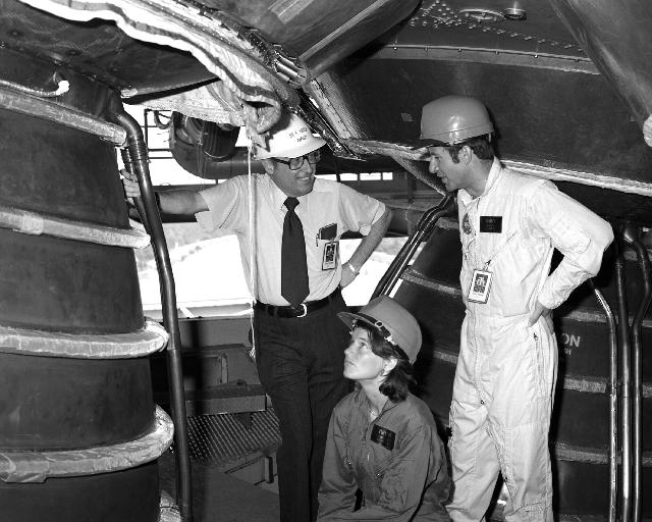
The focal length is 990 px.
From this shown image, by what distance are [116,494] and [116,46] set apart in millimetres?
976

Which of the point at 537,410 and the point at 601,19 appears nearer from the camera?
the point at 601,19

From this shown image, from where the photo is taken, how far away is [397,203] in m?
7.74

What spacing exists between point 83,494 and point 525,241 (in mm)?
2231

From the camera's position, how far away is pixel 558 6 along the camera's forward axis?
104 inches

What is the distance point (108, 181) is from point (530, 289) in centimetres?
203

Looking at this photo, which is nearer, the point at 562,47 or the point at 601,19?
the point at 601,19

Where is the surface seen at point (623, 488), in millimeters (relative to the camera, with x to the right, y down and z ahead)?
(1378, 1053, 4578)

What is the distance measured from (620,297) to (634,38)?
2.45m

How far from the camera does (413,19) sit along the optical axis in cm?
342

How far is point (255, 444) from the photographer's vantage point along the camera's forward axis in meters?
6.42

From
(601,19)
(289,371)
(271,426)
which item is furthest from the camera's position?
(271,426)

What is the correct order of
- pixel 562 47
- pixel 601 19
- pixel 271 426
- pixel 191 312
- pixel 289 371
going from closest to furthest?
1. pixel 601 19
2. pixel 562 47
3. pixel 289 371
4. pixel 271 426
5. pixel 191 312

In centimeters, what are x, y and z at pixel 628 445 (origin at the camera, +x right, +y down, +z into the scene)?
(140, 85, 458)

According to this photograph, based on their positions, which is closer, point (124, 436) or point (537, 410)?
point (124, 436)

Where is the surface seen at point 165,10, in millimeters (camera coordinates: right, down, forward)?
(-322, -502, 1985)

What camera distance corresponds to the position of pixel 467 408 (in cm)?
400

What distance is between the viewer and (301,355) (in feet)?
14.7

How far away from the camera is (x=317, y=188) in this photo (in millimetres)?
4680

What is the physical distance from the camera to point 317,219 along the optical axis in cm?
462

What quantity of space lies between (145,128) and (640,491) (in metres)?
4.23

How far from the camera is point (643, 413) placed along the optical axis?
472 cm

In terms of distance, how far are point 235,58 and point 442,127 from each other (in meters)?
1.79
